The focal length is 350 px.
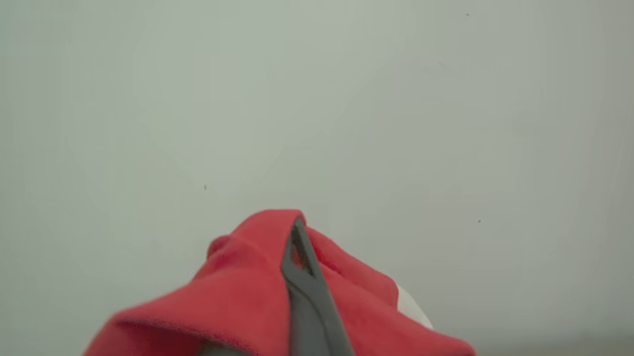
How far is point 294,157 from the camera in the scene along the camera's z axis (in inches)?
24.57

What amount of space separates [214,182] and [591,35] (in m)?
0.78

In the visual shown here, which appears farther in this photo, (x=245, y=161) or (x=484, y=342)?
(x=484, y=342)

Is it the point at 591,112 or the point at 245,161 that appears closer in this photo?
the point at 245,161

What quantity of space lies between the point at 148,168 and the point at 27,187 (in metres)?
0.20

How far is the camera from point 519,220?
730 millimetres

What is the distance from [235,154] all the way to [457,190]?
1.414ft

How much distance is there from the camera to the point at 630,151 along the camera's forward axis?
773 mm

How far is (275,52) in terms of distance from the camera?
0.60 metres

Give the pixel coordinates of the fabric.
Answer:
[229, 317]

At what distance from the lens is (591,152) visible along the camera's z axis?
75.1 centimetres

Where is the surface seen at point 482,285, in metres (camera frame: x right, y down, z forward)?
(0.340, 0.223, 0.728)

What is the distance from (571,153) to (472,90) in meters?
0.26

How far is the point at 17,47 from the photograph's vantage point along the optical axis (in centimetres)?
51.1

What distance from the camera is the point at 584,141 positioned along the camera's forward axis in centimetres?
74.4

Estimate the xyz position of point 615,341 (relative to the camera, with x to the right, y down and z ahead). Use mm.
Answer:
(675, 369, 788)

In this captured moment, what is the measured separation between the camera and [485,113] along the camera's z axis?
0.69 m
